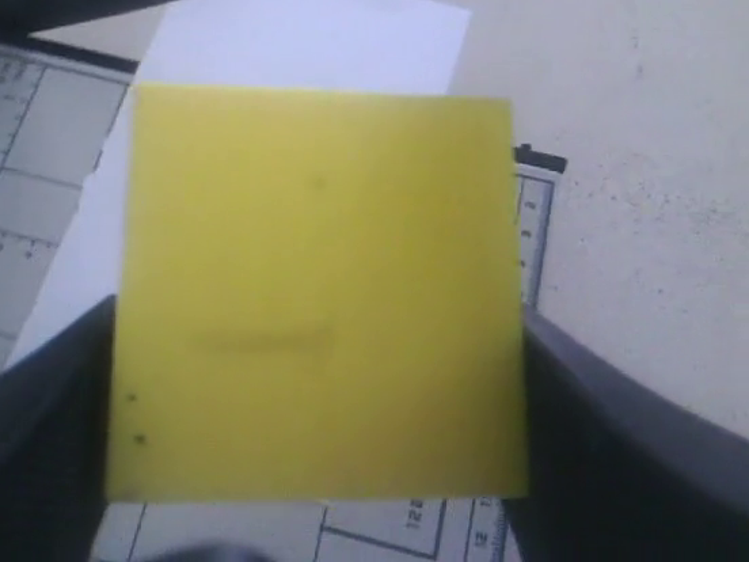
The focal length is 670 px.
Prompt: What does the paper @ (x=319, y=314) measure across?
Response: My estimate is 2.1 inches.

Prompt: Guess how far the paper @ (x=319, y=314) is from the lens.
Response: Estimated at 3.4 inches.

